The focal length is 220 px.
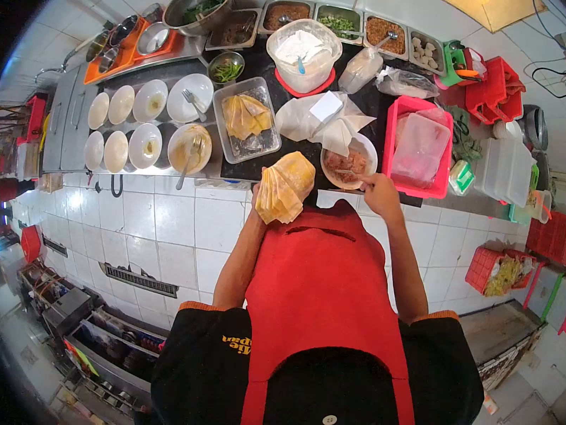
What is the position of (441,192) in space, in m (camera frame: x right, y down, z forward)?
(0.503, -0.067, 0.559)

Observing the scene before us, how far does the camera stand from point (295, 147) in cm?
64.1

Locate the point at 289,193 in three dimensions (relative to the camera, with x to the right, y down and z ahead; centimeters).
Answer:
(1.5, -4.4, 50.7)

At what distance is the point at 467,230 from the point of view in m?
1.570

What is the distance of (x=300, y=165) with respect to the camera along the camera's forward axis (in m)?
0.526

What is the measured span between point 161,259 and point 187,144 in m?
1.479

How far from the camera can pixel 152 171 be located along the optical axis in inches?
25.48

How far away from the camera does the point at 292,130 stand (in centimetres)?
62.6

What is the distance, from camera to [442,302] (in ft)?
5.323

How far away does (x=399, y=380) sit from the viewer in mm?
166

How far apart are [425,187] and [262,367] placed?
2.427 feet

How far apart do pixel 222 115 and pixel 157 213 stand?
4.530 ft

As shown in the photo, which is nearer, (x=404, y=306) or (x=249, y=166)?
(x=404, y=306)

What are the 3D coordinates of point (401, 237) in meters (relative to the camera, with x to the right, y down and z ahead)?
(0.252, 0.053, 0.413)

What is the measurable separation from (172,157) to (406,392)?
0.784m

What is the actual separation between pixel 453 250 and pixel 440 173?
5.155ft

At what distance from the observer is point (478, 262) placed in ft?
4.901

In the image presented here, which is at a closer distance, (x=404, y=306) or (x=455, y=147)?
(x=404, y=306)

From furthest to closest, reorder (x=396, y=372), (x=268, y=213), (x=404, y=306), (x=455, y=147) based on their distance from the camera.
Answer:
(x=455, y=147) → (x=268, y=213) → (x=404, y=306) → (x=396, y=372)

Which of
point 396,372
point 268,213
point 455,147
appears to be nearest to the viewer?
point 396,372

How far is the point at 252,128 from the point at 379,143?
1.332 feet

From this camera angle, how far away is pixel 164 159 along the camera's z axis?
0.670 metres
